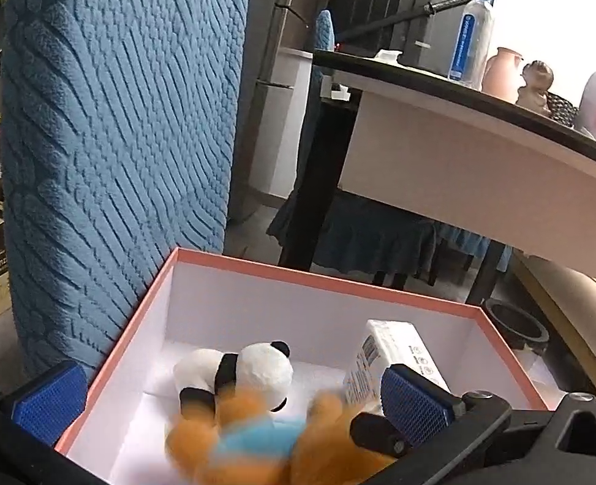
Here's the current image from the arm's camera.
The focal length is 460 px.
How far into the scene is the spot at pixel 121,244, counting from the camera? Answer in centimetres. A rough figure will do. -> Its depth is about 29 centimetres.
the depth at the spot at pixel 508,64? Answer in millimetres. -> Its depth is about 1199 millimetres.
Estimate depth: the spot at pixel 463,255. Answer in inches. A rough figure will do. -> I'd say 80 inches.
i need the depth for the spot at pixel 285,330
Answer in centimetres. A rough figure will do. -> It's roughly 47 centimetres from the lens.
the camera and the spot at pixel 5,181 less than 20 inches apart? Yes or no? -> yes
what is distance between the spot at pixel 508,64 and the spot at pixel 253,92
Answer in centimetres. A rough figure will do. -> Straight line: 99 centimetres.
